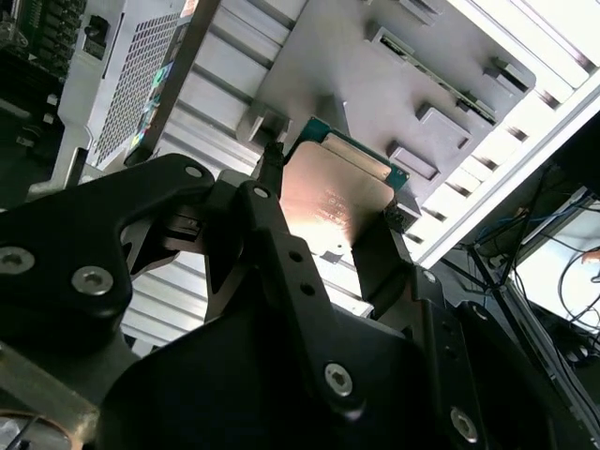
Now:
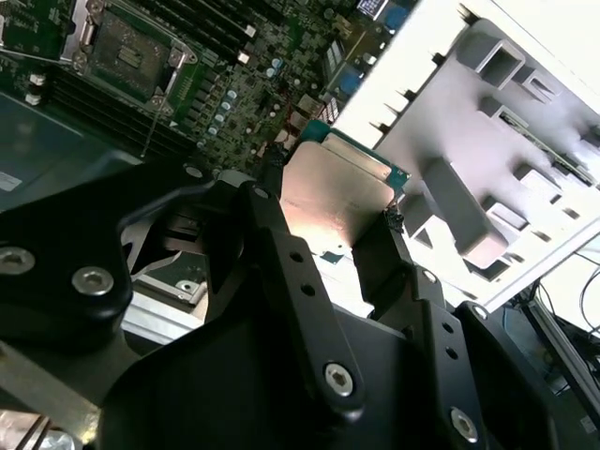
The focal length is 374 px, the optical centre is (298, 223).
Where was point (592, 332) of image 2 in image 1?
[573, 321]
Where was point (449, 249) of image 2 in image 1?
hidden
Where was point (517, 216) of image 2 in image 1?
[425, 163]
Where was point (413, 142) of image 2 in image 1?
[301, 79]
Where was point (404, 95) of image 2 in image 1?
[285, 23]
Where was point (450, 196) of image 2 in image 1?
hidden
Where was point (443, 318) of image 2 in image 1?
on the gripper
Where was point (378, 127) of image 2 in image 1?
[262, 62]
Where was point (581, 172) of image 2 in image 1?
[482, 107]
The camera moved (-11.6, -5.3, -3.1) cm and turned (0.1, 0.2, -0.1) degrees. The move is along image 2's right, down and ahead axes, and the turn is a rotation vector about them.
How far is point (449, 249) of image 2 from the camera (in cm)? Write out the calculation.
In image 1: hidden, so can't triangulate
Estimated depth: about 46.1 cm
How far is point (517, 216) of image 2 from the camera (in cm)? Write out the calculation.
In image 1: (425, 163)
Lens distortion: small
With the camera's turn undone = (425, 163) rotated by (-0.1, -0.2, 0.1) degrees = (424, 164)
Shift in x = 424 - 517 = -93 px
Pixels from centre = 424 - 298 = 126 px
Depth = (focal length * move right - pixels from centre * move ahead) / shift = (374 * (-11.6) - 126 * (-3.1)) / (-93) = (-4338.4 - (-390.6)) / (-93) = -3947.8 / (-93) = 42.4 cm
